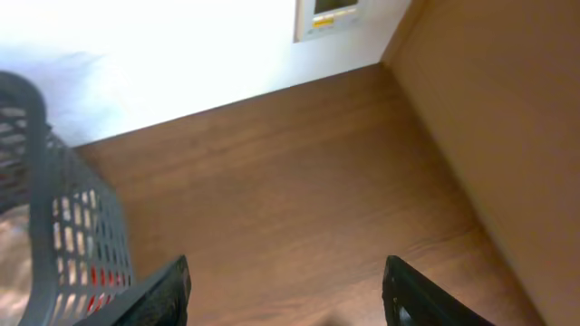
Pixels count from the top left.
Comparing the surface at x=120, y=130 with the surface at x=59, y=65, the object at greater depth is the surface at x=120, y=130.
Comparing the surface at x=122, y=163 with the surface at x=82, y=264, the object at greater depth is the surface at x=122, y=163.
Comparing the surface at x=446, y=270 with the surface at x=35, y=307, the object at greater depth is the surface at x=446, y=270.
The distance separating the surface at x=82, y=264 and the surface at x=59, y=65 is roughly twenty-nine centimetres.
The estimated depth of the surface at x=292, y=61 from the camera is fifty-nine centimetres.
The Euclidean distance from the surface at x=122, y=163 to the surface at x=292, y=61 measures thirty-nine centimetres.
